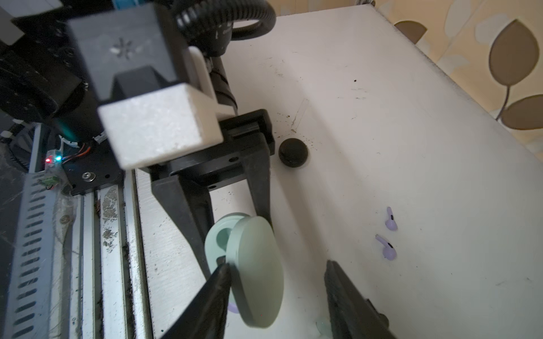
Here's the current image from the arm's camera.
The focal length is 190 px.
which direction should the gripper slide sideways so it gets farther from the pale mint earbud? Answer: left
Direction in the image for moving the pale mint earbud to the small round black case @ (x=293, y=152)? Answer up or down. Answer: up
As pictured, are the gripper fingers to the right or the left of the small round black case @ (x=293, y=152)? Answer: left
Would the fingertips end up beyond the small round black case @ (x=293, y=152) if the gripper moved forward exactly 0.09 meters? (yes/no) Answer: no
